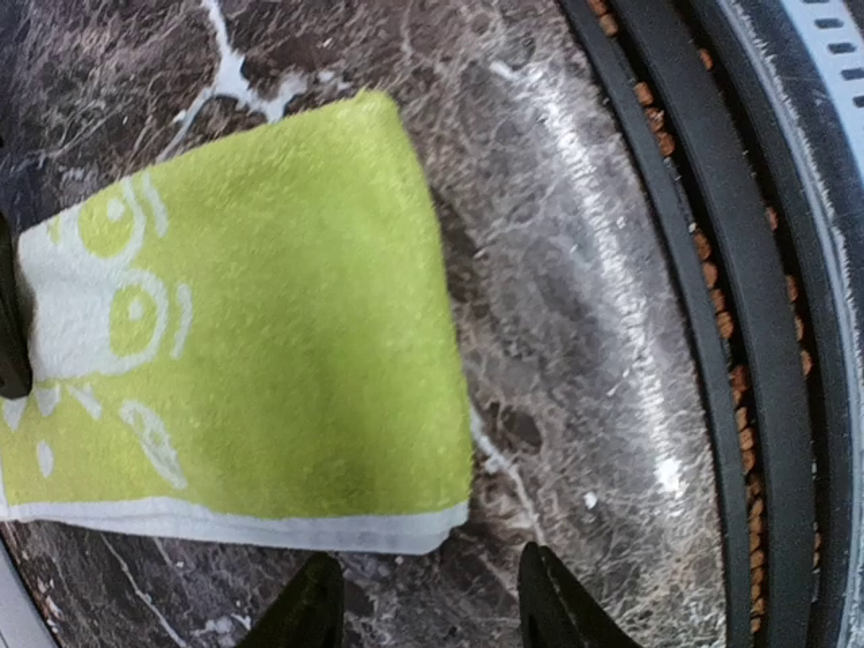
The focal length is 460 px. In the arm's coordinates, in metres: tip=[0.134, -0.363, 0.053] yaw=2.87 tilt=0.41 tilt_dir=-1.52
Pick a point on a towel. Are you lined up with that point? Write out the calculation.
Towel: at (247, 370)
Spot straight below the gripper: (444, 518)
Offset right in the image ≈ -0.059 m
Offset up in the image ≈ 0.040 m
Image right, in the arm's axes = (cos(yaw), sin(yaw)) = (cos(2.87), sin(2.87)) = (-0.963, 0.268)
Image up, in the arm's axes = (-sin(yaw), cos(yaw)) = (-0.268, -0.963)
Move = offset right * image right + offset up * image up = -0.059 * (-0.963, 0.268) + 0.040 * (-0.268, -0.963) = (0.046, -0.054) m
Goal = tip + move = (0.134, -0.363) + (0.046, -0.054) = (0.180, -0.417) m
Length of the move = sqrt(0.046^2 + (-0.054)^2) = 0.071 m
Lined up (within 0.02 m)? 0.071 >= 0.02, so no
